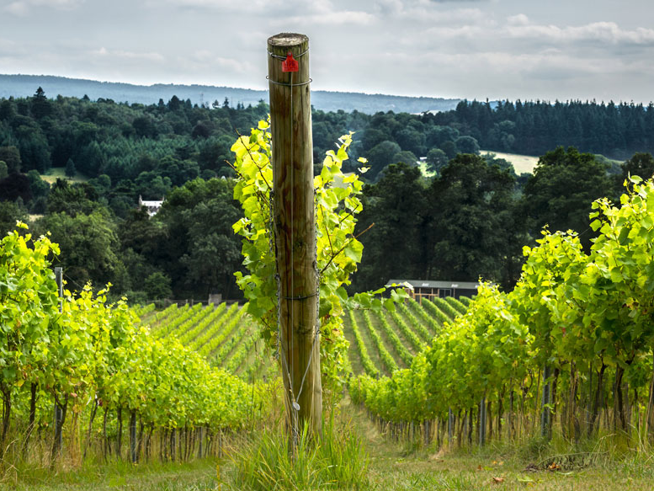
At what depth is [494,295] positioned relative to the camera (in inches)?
515

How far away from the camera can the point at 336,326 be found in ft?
26.8

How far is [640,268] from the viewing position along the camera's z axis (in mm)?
6870

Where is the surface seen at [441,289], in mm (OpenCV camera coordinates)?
(9623, 3684, 67063)

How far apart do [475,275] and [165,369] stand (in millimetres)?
55917

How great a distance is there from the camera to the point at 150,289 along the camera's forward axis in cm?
6962

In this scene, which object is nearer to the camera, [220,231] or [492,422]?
[492,422]

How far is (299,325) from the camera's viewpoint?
534cm

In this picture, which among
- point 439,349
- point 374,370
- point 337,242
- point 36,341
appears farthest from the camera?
point 374,370

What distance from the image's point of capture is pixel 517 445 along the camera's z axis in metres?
9.16

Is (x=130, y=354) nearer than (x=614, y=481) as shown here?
No

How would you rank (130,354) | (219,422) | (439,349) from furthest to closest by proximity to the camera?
1. (219,422)
2. (439,349)
3. (130,354)

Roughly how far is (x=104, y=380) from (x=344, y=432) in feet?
25.6

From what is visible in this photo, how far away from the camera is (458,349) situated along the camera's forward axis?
13.8m

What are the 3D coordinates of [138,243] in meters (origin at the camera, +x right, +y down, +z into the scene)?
(-17.78, -0.16, 73.97)

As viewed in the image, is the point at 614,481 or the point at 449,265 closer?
the point at 614,481

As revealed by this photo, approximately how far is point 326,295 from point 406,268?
66.9m

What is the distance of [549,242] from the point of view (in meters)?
10.5

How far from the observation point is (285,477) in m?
4.79

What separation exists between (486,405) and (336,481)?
1120 cm

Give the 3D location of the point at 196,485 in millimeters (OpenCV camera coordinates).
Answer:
(-904, 1663, 5453)

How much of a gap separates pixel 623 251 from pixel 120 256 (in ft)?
216

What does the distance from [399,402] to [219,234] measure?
52768 mm
